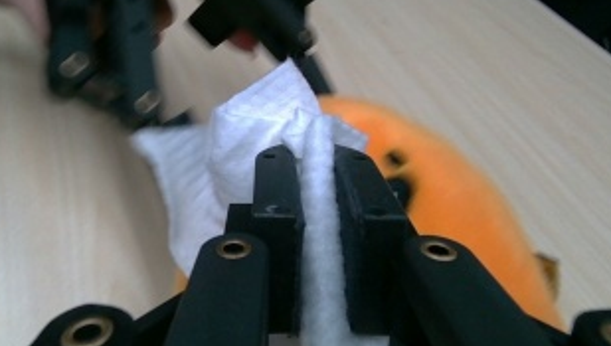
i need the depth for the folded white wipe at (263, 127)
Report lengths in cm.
Roughly 10.9 centimeters.
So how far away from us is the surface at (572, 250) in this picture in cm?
Its depth is about 28.0 centimeters.
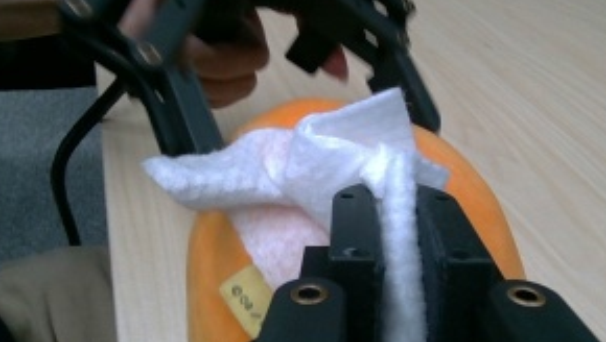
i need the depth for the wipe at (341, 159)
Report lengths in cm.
Roughly 11.2 centimeters.
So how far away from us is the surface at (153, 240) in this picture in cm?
Its depth is about 25.7 centimeters.
